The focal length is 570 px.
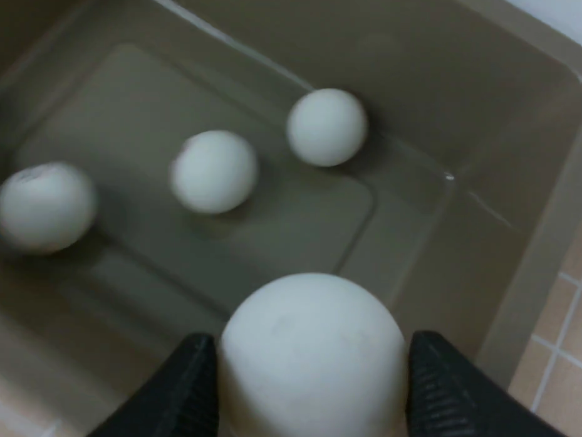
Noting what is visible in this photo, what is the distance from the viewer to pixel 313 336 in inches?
4.16

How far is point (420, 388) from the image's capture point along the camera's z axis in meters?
0.104

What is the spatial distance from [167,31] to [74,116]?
7.4 cm

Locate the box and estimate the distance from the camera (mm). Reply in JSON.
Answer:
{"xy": [569, 180], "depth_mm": 227}

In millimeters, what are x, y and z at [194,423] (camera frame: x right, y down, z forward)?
(-16, 34, 95)

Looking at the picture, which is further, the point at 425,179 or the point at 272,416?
the point at 425,179

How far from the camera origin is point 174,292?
27.5 cm

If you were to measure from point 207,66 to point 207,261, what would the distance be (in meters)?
0.116

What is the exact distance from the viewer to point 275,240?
0.959 feet

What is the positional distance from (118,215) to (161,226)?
22 millimetres

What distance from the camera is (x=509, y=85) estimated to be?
26.6cm

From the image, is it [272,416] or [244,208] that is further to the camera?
[244,208]

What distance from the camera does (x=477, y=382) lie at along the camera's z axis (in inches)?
3.58

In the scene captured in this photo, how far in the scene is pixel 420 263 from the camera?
0.294 m

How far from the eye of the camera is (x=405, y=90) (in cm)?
30.1

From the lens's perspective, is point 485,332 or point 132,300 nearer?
point 485,332

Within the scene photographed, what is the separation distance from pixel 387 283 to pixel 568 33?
14.4 centimetres

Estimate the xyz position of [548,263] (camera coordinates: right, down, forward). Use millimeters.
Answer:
(95, 16, 209)
